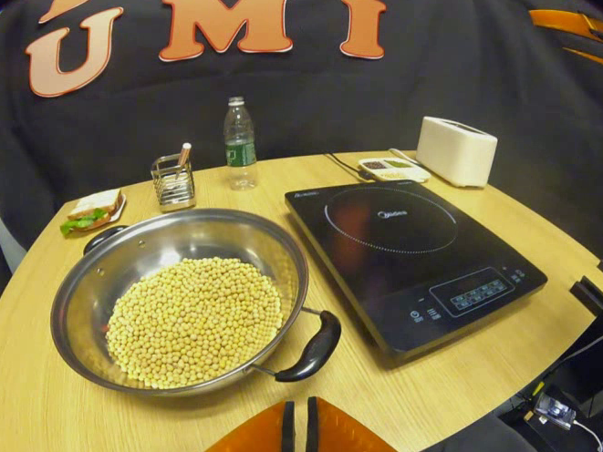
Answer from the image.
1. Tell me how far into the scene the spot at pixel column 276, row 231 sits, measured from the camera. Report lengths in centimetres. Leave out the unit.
33.4
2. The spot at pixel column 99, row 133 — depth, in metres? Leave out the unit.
0.688
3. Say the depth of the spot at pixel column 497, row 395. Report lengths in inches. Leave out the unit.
8.0
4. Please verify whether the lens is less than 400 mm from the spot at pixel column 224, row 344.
Yes.
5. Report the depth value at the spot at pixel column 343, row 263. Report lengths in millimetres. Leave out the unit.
325
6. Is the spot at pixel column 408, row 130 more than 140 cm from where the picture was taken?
No.
